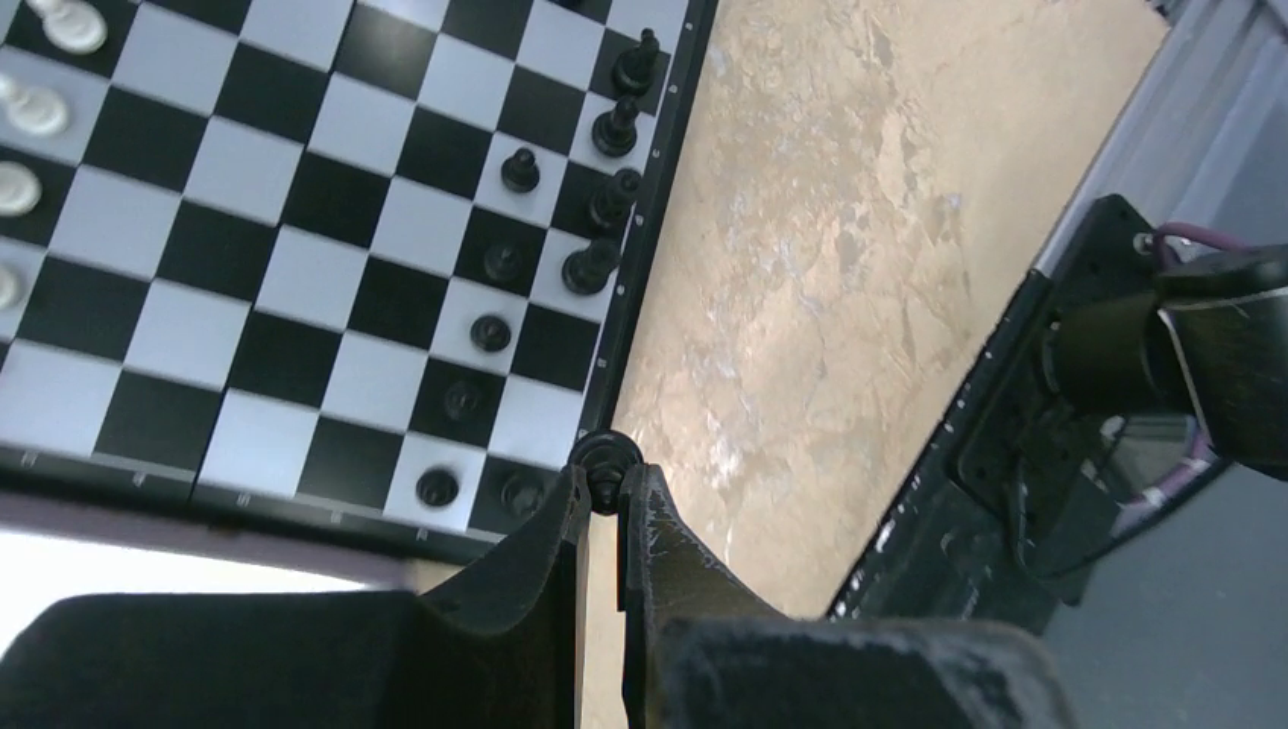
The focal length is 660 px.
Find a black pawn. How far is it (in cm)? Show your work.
Pixel: (593, 265)
Edges: (566, 283), (618, 253)
Apparent size = sqrt((618 - 566)^2 + (283 - 253)^2) = 60 px
True size: about 2.5 cm
Distance from the camera = focal length * true size / apparent size = 660 * 2.5 / 60 = 27.5 cm
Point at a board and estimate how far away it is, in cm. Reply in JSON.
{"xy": [271, 216], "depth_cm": 23.9}
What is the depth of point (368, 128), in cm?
25.1
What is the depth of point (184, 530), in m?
0.223
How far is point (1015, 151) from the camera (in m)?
0.369
